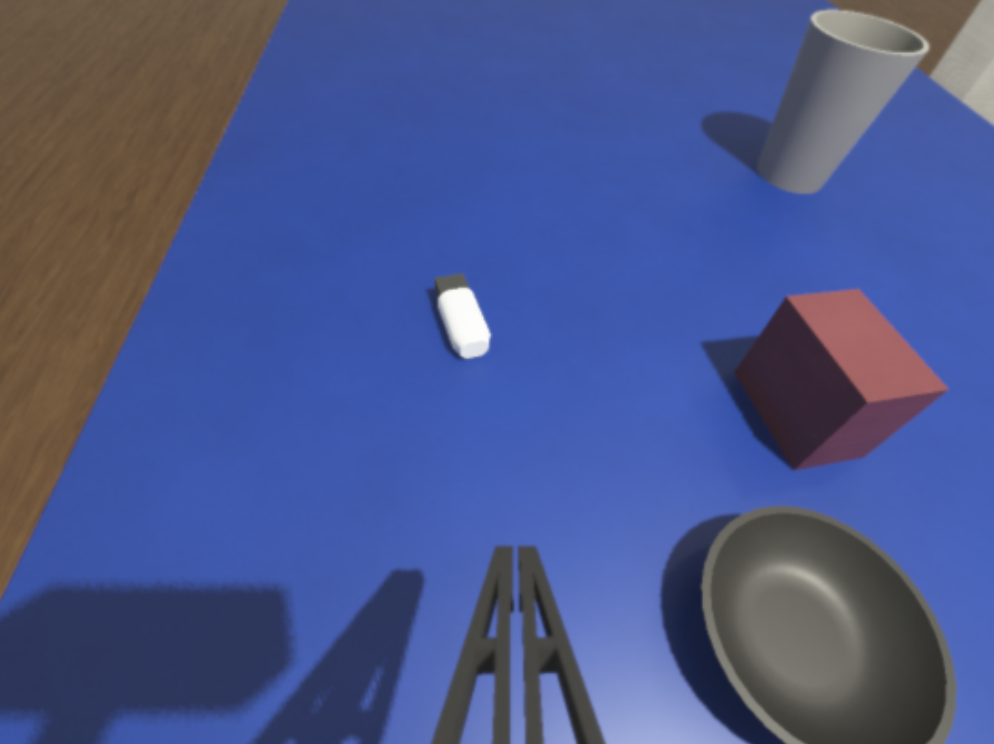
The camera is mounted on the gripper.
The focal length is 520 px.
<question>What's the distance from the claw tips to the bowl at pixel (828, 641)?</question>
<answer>142 mm</answer>
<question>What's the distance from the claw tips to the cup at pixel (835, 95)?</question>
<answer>363 mm</answer>
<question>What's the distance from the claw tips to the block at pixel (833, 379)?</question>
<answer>159 mm</answer>
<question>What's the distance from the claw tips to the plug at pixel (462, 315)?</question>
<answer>153 mm</answer>
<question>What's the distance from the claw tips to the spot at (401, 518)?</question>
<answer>97 mm</answer>
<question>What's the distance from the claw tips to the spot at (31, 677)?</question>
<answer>164 mm</answer>
